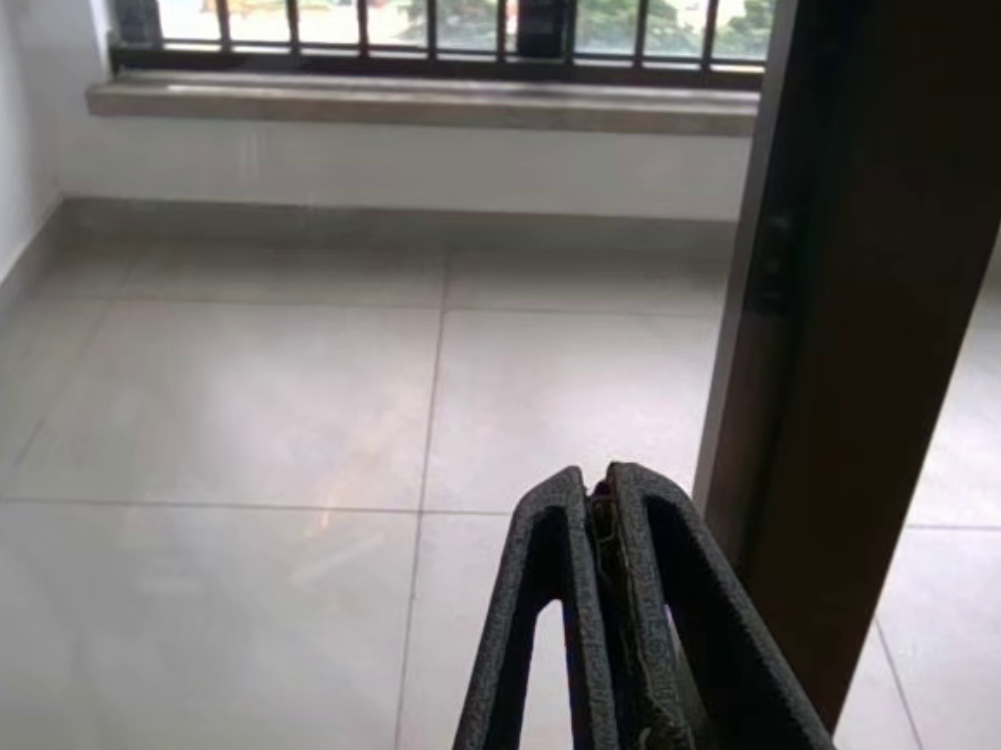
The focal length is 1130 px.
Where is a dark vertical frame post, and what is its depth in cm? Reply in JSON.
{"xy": [894, 113], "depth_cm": 50.1}
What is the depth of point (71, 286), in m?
1.999
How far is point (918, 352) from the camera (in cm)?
58.2
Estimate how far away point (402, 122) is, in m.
2.071
